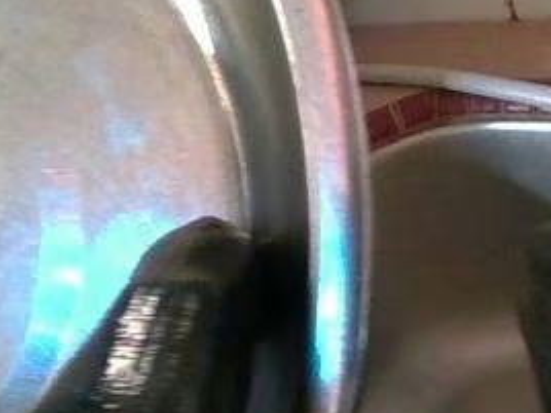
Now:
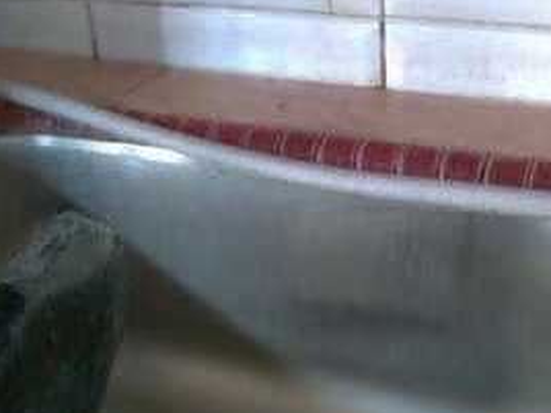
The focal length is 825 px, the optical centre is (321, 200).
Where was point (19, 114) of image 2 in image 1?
[458, 102]
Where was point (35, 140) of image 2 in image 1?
[479, 128]
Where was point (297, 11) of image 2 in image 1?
out of view
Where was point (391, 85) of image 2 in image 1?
out of view
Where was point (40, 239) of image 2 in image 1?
on the gripper
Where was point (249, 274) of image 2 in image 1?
out of view
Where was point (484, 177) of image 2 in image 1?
out of view
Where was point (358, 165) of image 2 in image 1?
out of view
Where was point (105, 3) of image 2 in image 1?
out of view
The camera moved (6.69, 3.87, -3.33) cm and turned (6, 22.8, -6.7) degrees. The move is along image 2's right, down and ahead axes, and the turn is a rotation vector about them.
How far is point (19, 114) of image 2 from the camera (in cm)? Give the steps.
Match in image 1: (458, 102)
Lens distortion: small
Corrected for the turn = (458, 102) rotated by (-6, -22.8, 6.7) degrees = (131, 186)
Shift in x = 131 - 19 = 112 px
Pixels from centre = 131 - 321 = -190 px
Depth = (focal length * move right - pixels from centre * move ahead) / shift = (825 * 6.69 - (-190) * (-3.33)) / 112 = (5519.25 - 632.7) / 112 = 4886.55 / 112 = 43.6 cm
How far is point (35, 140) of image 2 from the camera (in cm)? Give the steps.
Match in image 1: (479, 128)
Lens distortion: small
Corrected for the turn = (479, 128) rotated by (-6, -22.8, 6.7) degrees = (149, 215)
Shift in x = 149 - 35 = 114 px
Pixels from centre = 149 - 321 = -172 px
Depth = (focal length * move right - pixels from centre * move ahead) / shift = (825 * 6.69 - (-172) * (-3.33)) / 114 = (5519.25 - 572.76) / 114 = 4946.49 / 114 = 43.4 cm
